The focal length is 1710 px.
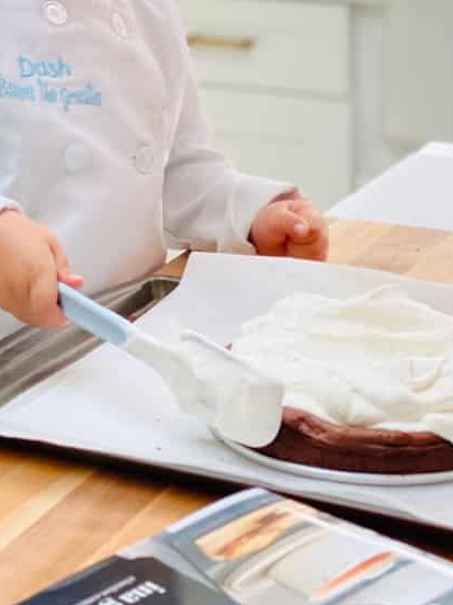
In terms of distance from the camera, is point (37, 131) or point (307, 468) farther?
point (37, 131)

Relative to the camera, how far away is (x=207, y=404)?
0.92 meters

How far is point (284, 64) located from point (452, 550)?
1784mm

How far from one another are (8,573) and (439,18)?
1785mm

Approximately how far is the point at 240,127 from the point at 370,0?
29 cm

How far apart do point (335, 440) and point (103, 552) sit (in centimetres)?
14

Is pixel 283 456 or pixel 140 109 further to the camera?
pixel 140 109

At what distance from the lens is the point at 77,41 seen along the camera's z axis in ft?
3.95

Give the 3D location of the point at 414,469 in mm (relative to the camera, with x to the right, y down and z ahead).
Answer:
(96, 85, 891)

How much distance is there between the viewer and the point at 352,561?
79cm

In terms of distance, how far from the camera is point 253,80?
2.60 m

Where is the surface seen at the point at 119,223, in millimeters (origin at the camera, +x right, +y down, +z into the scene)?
(-77, -56, 1220)

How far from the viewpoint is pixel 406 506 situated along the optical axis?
0.86 m

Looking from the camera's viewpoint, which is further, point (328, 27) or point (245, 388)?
point (328, 27)

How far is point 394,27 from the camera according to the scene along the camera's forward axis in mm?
2502

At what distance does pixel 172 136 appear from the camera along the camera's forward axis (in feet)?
4.36

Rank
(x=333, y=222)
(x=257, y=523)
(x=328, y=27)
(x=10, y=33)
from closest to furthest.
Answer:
1. (x=257, y=523)
2. (x=10, y=33)
3. (x=333, y=222)
4. (x=328, y=27)

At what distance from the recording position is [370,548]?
804 mm

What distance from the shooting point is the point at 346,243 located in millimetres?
1314

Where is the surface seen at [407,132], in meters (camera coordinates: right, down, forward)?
(0.27, -0.25, 2.53)

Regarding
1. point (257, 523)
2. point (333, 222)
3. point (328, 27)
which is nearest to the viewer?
point (257, 523)

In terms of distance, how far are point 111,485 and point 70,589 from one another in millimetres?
155

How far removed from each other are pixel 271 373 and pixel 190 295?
0.66 feet
